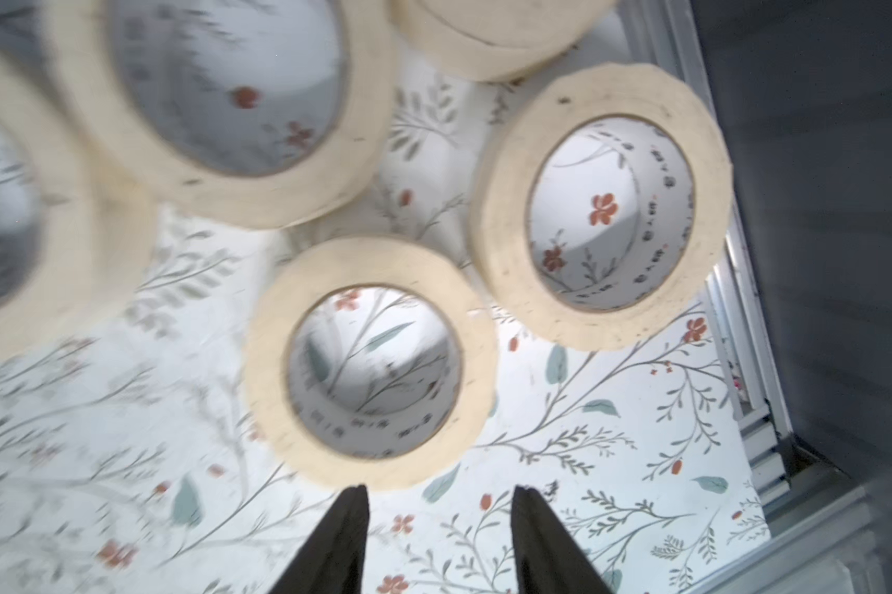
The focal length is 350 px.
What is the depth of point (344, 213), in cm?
17.8
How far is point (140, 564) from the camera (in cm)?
20.7
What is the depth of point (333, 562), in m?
0.070
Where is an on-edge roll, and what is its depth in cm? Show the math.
Location: (272, 177)
Endpoints: (72, 114), (391, 114)
Apparent size = 391 - 72 = 319 px
Real size ≈ 11.4 cm
Depth = focal length · real size / apparent size = 350 · 11.4 / 319 = 12.5 cm
